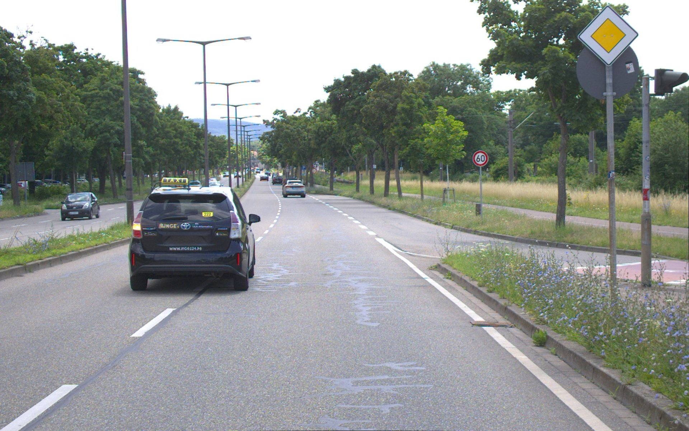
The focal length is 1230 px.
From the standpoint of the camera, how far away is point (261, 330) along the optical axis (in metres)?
13.6

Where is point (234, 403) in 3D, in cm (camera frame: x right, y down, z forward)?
(-80, 141, 904)

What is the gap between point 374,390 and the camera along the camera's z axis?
379 inches

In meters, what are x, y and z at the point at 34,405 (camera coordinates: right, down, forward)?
(-2.19, 1.38, 8.76)

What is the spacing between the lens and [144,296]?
1750 centimetres

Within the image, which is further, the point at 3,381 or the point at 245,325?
the point at 245,325

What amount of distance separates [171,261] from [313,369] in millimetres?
6781

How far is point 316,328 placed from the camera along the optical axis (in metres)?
13.8

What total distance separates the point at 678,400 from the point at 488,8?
32.9 m

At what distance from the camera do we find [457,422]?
8271mm

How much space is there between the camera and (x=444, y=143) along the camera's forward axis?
64.0 metres

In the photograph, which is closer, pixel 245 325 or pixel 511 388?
pixel 511 388

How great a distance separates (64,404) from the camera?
8.85 metres

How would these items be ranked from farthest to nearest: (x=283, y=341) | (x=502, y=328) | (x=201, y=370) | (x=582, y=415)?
(x=502, y=328), (x=283, y=341), (x=201, y=370), (x=582, y=415)

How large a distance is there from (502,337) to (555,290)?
0.82 m

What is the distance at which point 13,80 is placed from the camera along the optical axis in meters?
69.6

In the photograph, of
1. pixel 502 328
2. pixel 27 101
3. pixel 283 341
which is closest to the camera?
pixel 283 341

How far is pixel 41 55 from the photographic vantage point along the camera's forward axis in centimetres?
7768

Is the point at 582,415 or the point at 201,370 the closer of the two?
the point at 582,415

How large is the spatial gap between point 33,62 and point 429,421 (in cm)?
6309

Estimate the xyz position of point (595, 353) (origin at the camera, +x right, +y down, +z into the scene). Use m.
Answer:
(2.19, 1.22, 10.60)

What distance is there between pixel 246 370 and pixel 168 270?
6.56 m

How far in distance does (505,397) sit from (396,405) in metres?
0.96
